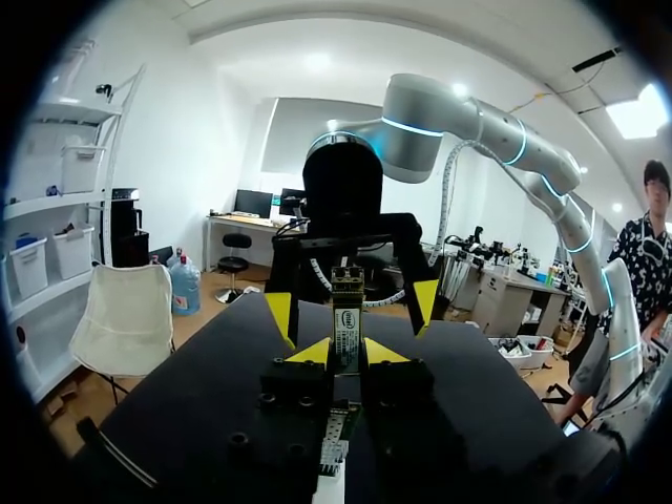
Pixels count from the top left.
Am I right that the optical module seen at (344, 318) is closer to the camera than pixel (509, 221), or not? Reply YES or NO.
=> YES
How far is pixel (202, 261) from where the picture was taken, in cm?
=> It's about 238.0 centimeters away.
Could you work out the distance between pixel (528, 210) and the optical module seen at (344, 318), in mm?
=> Roughly 3651 millimeters.
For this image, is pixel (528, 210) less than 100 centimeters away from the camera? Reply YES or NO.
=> NO
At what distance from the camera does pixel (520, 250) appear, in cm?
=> 224.5 centimeters.
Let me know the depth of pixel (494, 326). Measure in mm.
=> 1524 millimeters from the camera.
